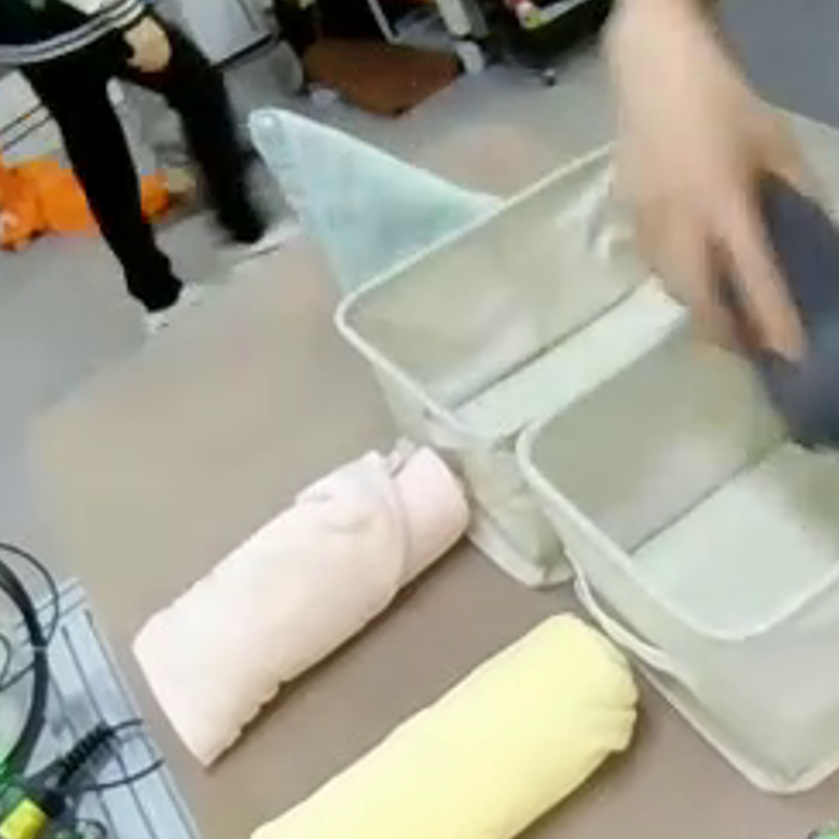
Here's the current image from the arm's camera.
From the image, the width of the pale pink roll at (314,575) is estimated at 9 cm.
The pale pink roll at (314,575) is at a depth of 79 cm.
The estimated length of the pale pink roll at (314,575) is 24 cm.
